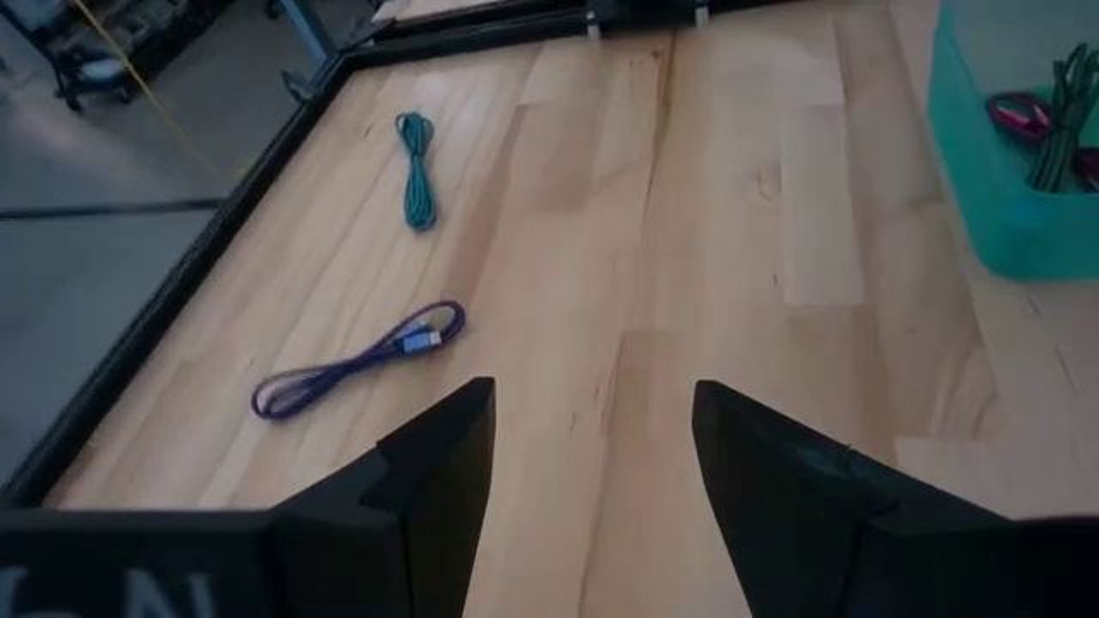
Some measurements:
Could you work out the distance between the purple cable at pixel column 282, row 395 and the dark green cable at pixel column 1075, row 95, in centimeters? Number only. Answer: 53.8
